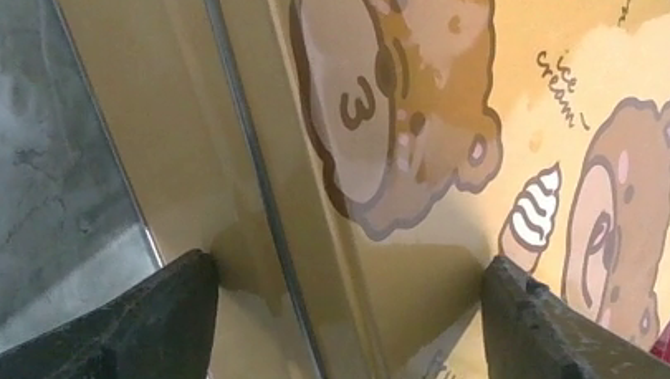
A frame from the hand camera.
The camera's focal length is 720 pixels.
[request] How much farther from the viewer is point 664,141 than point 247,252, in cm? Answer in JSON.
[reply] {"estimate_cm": 7}
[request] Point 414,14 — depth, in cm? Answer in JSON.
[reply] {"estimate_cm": 12}
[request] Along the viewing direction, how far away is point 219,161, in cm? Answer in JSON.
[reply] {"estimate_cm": 12}
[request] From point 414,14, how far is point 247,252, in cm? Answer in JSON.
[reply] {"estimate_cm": 5}
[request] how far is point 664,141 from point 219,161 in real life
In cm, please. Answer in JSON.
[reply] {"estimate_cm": 14}
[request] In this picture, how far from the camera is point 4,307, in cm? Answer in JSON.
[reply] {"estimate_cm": 15}
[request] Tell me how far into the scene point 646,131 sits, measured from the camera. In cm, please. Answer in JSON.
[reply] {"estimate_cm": 19}
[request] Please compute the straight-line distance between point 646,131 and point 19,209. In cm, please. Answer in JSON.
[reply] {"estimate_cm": 15}
